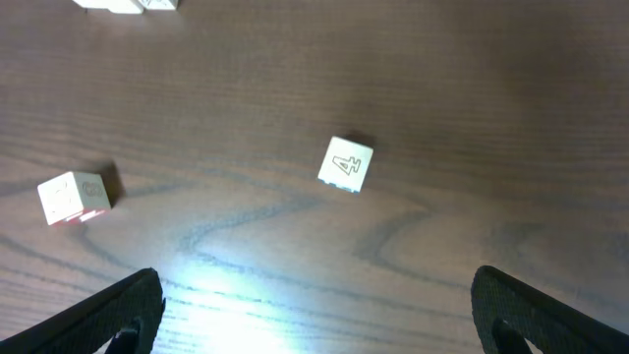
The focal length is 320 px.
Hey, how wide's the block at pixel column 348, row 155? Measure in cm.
Just about 2.9 cm.
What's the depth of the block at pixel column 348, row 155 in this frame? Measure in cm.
It's roughly 21.4 cm from the lens.
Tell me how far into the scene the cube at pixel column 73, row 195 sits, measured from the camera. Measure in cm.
Somewhere near 23.0 cm.
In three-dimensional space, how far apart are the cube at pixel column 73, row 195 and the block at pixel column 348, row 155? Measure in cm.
They're about 20.0 cm apart.
